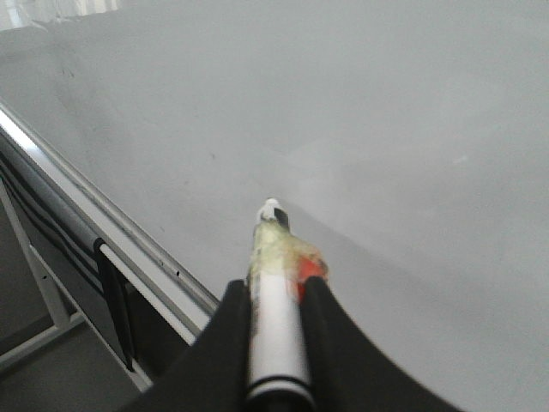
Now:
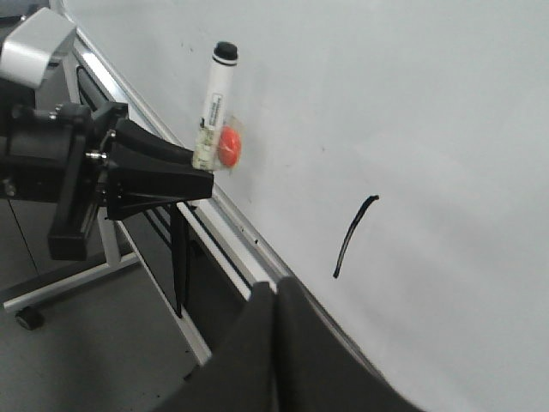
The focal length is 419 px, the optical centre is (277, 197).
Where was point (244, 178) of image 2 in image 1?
[152, 206]
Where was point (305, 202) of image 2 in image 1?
[212, 219]
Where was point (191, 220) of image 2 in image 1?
[117, 262]
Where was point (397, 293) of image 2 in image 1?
hidden
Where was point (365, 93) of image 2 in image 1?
[237, 84]
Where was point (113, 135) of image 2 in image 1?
out of view
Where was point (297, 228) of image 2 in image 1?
[211, 250]
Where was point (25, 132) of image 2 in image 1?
moved
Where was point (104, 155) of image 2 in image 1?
out of view
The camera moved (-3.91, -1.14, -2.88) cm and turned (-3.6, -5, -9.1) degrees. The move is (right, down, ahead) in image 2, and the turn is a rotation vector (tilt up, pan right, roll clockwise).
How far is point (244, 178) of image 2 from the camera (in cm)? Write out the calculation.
Same point in image 1: (152, 206)
Lens distortion: small
Without the rotation = (152, 206) rotated by (3.6, 5, 9.1) degrees = (193, 163)
Disparity in x = 193 - 244 = -51 px
Pixels from centre = 193 - 277 = -84 px
Depth = (focal length · move right - pixels from centre · move ahead) / disparity = (419 · (-3.91) - (-84) · (-2.88)) / (-51) = (-1638.29 - 241.92) / (-51) = -1880.21 / (-51) = 36.9 cm
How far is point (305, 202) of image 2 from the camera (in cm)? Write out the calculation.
Same point in image 1: (212, 219)
Lens distortion: small
Without the rotation = (212, 219) rotated by (3.6, 5, 9.1) degrees = (248, 185)
Disparity in x = 248 - 305 = -57 px
Pixels from centre = 248 - 277 = -29 px
Depth = (focal length · move right - pixels from centre · move ahead) / disparity = (419 · (-3.91) - (-29) · (-2.88)) / (-57) = (-1638.29 - 83.52) / (-57) = -1721.81 / (-57) = 30.2 cm
